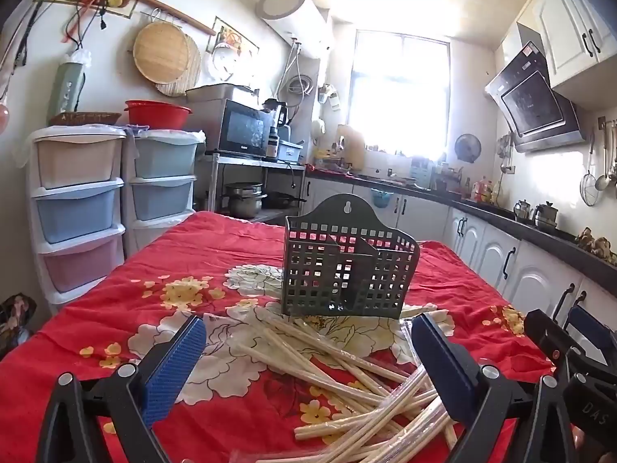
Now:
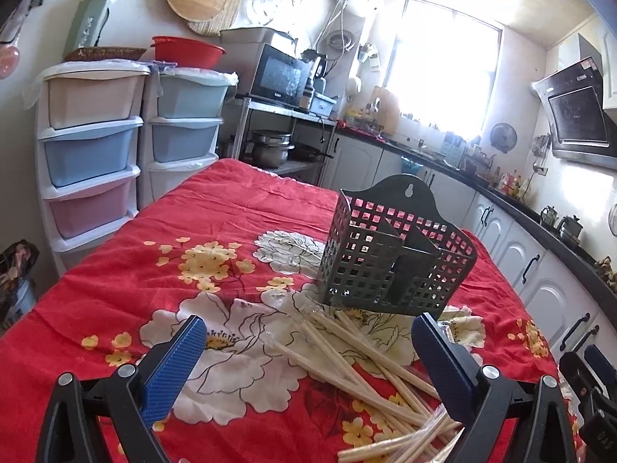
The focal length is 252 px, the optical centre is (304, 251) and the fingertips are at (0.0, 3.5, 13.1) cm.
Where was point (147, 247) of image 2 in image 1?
[134, 284]
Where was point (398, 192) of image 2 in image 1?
[337, 210]
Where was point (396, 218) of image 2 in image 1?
[341, 233]
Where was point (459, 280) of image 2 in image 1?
[409, 276]
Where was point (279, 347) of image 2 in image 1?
[242, 347]
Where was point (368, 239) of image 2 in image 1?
[309, 251]
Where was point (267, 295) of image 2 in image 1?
[232, 310]
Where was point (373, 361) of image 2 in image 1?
[331, 355]
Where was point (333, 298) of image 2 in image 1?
[291, 308]
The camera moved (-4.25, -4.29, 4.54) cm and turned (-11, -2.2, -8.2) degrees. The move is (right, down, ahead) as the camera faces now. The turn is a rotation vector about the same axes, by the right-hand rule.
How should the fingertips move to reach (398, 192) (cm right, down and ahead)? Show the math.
In image 1: (337, 210)
Lens distortion: too large to triangulate
Depth ~ 28.9 cm
Right of the camera ~ 11.6 cm
Down from the camera ~ -7.3 cm
Offset = (right, down, depth) - fingertips = (11.6, -7.3, 28.9) - (0.0, 3.5, 13.1) = (11.6, -10.8, 15.8) cm
Would closing now pinch that exact spot? no
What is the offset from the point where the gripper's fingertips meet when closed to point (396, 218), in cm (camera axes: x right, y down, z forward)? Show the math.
In image 1: (341, 233)
Lens distortion: too large to triangulate
Depth ~ 30.4 cm
Right of the camera ~ 11.8 cm
Down from the camera ~ -4.2 cm
Offset = (right, down, depth) - fingertips = (11.8, -4.2, 30.4) - (0.0, 3.5, 13.1) = (11.8, -7.7, 17.3) cm
Would closing now pinch that exact spot? no
